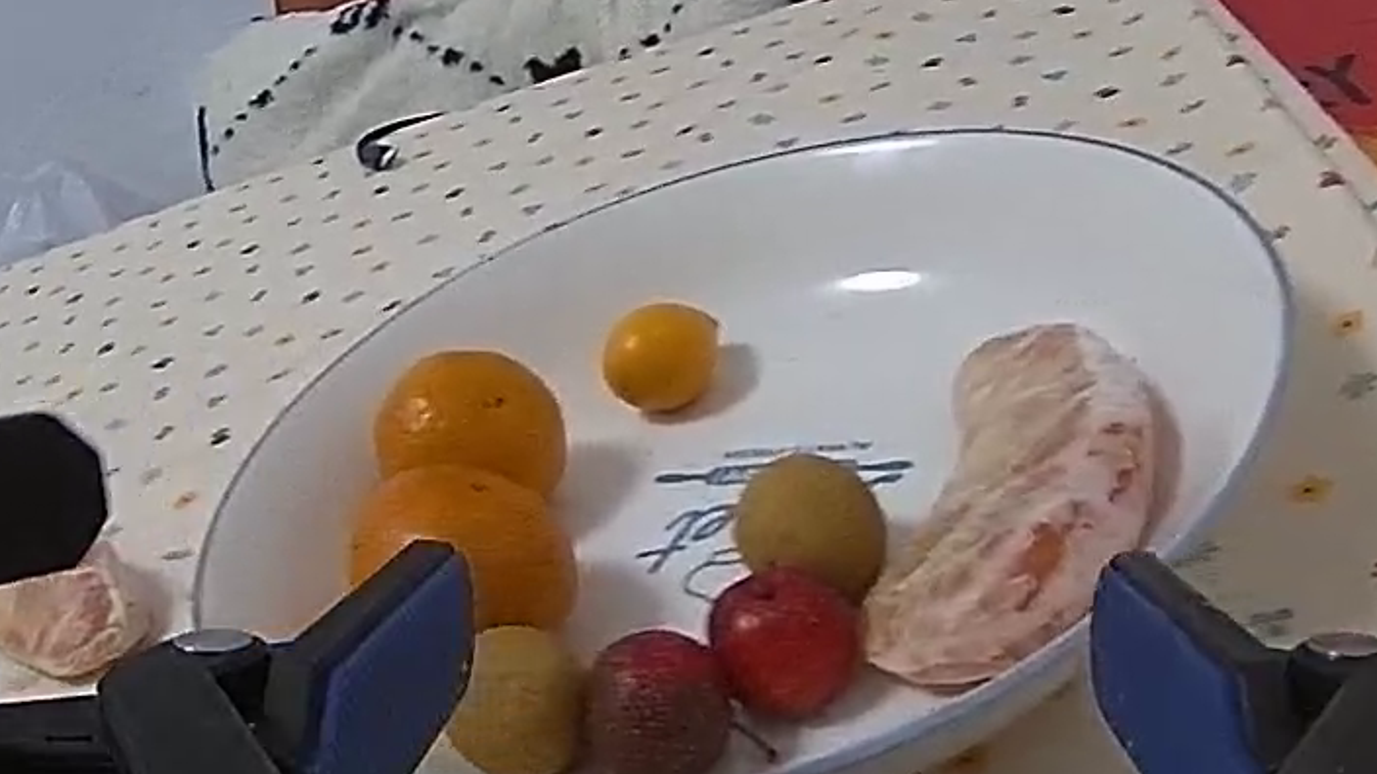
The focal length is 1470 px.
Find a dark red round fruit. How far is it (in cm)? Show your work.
Pixel: (783, 630)
Opposite edges: (785, 571), (785, 720)
Size in pixels = 720 - 571 = 149 px
Physical size ≈ 2.4 cm
Distance = focal length · physical size / size in pixels = 1470 · 2.4 / 149 = 23.7 cm
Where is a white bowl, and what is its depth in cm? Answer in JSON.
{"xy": [847, 268], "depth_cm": 33.9}
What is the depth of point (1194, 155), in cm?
37.2
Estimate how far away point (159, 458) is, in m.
0.395
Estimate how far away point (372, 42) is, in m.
0.963
